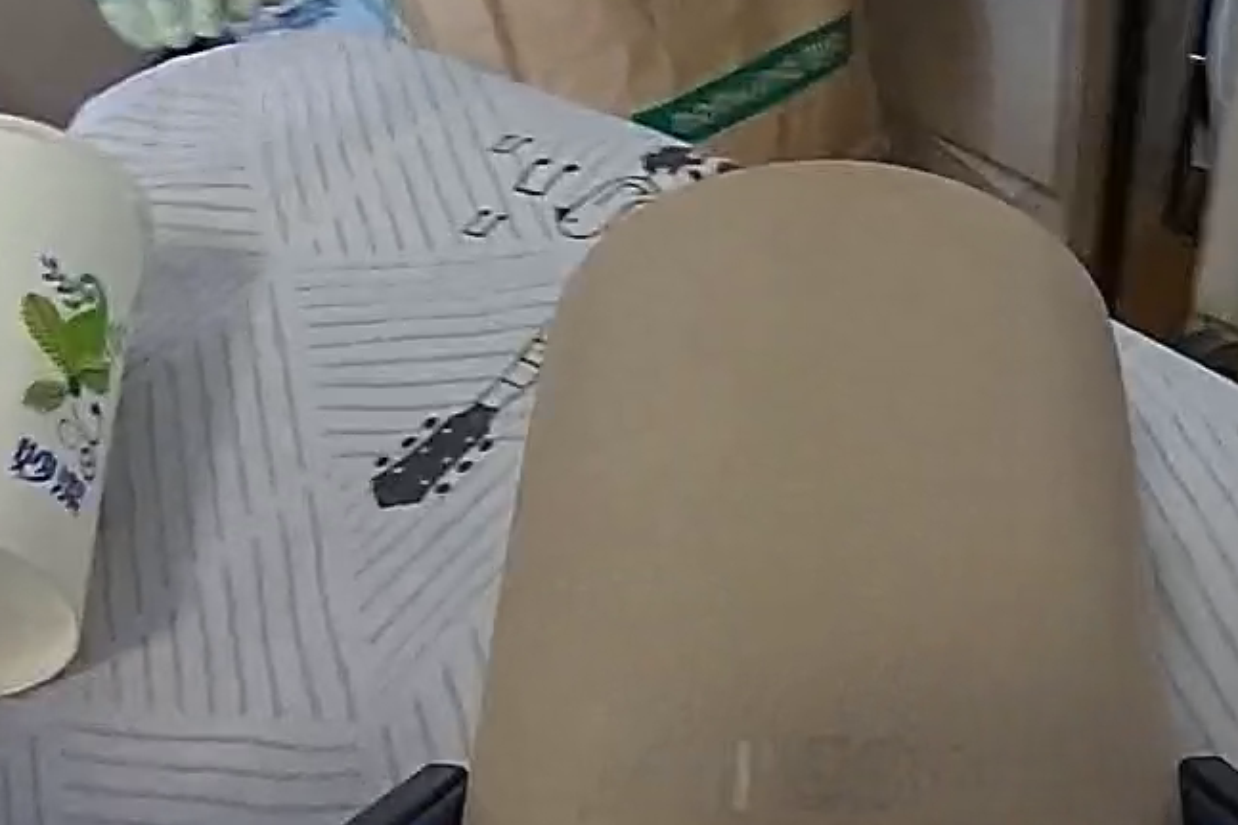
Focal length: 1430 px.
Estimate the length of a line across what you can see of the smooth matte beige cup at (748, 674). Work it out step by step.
Actual size ≈ 5.9 cm
Opposite edges: (490, 674), (1160, 674)
Apparent size = 1160 - 490 = 670 px
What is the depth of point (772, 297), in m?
0.14
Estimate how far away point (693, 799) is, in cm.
10.8
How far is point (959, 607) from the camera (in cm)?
11.8
